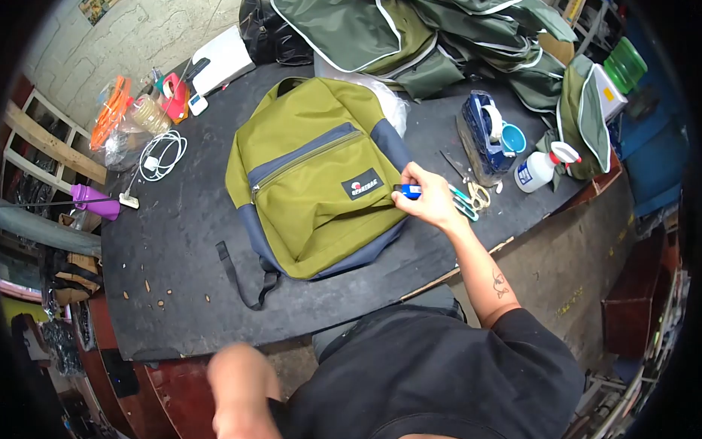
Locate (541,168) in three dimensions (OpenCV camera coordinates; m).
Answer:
(0.442, -0.115, 0.391)

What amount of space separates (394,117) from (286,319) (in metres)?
0.488

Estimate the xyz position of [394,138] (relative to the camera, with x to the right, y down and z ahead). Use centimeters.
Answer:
(8.7, -16.1, 43.9)

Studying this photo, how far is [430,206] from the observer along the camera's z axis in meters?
0.337

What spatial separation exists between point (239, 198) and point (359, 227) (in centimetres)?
25.9

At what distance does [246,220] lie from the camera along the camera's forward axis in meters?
0.435

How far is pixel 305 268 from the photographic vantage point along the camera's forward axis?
1.363 ft

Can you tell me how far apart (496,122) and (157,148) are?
3.321 feet

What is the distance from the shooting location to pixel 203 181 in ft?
1.736

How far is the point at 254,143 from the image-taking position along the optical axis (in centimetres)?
43.9

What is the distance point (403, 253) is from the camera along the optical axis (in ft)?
1.524

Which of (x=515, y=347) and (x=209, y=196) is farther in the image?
(x=209, y=196)

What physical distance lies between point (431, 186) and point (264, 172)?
0.280 metres

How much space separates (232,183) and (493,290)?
551mm

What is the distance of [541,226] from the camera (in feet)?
4.097

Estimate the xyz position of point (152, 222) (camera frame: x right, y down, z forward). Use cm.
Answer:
(-59.4, 1.2, 50.5)

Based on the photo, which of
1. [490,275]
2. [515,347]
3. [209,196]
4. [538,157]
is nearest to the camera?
[515,347]

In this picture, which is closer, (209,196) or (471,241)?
(471,241)

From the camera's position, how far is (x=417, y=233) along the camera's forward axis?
469 millimetres

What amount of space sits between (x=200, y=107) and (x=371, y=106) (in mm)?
581

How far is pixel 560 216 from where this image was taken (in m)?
1.270

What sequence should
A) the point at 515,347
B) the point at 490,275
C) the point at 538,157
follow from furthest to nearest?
1. the point at 538,157
2. the point at 490,275
3. the point at 515,347

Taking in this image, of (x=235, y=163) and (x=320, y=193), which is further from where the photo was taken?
(x=235, y=163)
